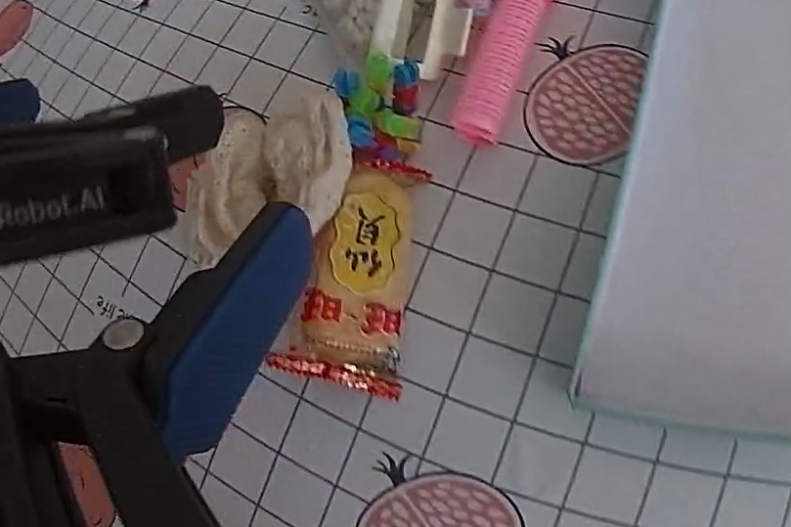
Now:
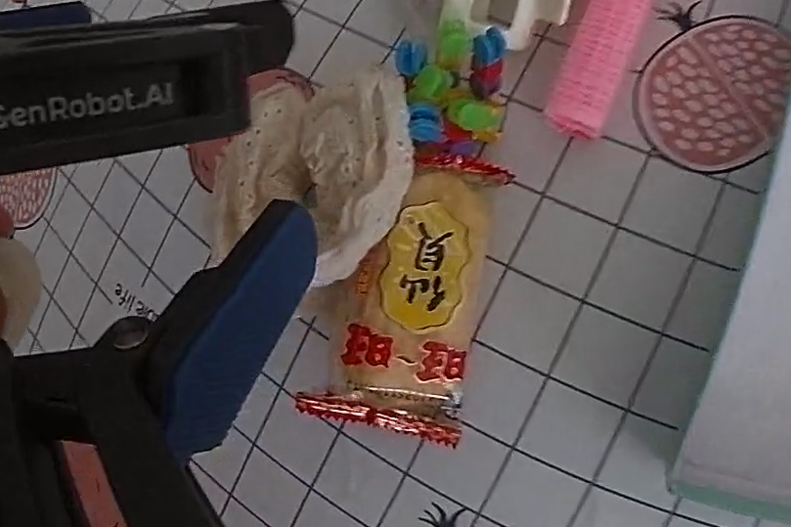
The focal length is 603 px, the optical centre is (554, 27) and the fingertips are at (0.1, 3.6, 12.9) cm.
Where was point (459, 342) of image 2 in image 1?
[394, 303]
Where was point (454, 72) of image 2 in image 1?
[380, 95]
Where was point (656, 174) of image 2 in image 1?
[544, 169]
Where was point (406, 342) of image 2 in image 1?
[352, 302]
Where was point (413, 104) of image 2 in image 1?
[350, 116]
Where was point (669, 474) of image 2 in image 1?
[574, 407]
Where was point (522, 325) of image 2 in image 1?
[445, 293]
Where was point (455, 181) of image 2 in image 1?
[384, 179]
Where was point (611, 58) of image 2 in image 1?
[503, 79]
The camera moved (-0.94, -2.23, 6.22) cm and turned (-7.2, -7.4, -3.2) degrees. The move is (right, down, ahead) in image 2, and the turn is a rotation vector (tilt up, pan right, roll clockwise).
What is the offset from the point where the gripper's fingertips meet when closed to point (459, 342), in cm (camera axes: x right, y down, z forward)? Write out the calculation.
Same point in image 1: (394, 303)
Lens distortion: large, but it mostly cancels out here
Corrected for the turn = (394, 303) rotated by (7.2, 7.4, 3.2) degrees = (468, 204)
Disparity in y = 204 - 342 = -138 px
Pixels from centre = 204 - 27 = 177 px
Depth = (focal length * move down - pixels from centre * move ahead) / disparity = (603 * (-2.23) - 177 * 6.22) / (-138) = (-1344.69 - 1100.94) / (-138) = -2445.63 / (-138) = 17.7 cm
Right of the camera ≈ -3.1 cm
Down from the camera ≈ 10.4 cm
From the fingertips = (right, down, depth) - fingertips = (-3.1, 10.4, 17.7) - (0.1, 3.6, 12.9) = (-3.2, 6.8, 4.8) cm
Would closing now pinch that exact spot? no
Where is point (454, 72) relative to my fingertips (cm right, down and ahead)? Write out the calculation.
Same point in image 1: (380, 95)
Lens distortion: small
Corrected for the turn = (380, 95) rotated by (7.2, 7.4, 3.2) degrees = (461, 11)
Disparity in y = 11 - 72 = -61 px
Pixels from centre = 11 - 27 = -16 px
Depth = (focal length * move down - pixels from centre * move ahead) / disparity = (603 * (-2.23) - (-16) * 6.22) / (-61) = (-1344.69 - (-99.52)) / (-61) = -1245.17 / (-61) = 20.4 cm
Right of the camera = (x - centre x) * depth / focal length = (454 - 554) * 20.4 / 603 = -3.4 cm
Down from the camera = (y - centre y) * depth / focal length = (72 - 27) * 20.4 / 603 = 1.5 cm
From the fingertips = (right, down, depth) - fingertips = (-3.4, 1.5, 20.4) - (0.1, 3.6, 12.9) = (-3.5, -2.1, 7.5) cm
Would closing now pinch that exact spot? no
